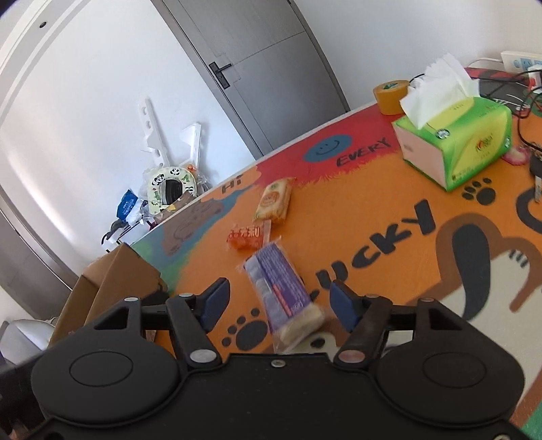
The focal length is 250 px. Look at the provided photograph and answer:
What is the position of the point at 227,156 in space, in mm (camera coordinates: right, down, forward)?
(-388, -518, 1884)

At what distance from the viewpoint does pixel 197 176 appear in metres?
1.70

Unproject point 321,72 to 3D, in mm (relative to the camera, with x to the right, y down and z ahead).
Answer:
(323, -1125, 1627)

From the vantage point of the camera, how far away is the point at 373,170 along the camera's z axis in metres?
0.32

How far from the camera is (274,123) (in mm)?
1800

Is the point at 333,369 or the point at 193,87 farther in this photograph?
the point at 193,87

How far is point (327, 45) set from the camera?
1376mm

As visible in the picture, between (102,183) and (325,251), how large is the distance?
2.25 metres

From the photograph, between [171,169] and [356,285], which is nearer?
[356,285]

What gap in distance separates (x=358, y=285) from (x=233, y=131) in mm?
1789

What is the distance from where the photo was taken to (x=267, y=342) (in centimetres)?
20.7

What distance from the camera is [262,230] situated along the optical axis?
311 mm

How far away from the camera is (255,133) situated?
1.82m

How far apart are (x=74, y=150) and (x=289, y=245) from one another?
2.29 metres

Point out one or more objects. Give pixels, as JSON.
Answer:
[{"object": "purple packet", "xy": [280, 294]}]

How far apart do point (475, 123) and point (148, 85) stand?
1956 mm

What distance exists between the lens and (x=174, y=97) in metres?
1.57

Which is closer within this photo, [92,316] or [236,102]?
[92,316]
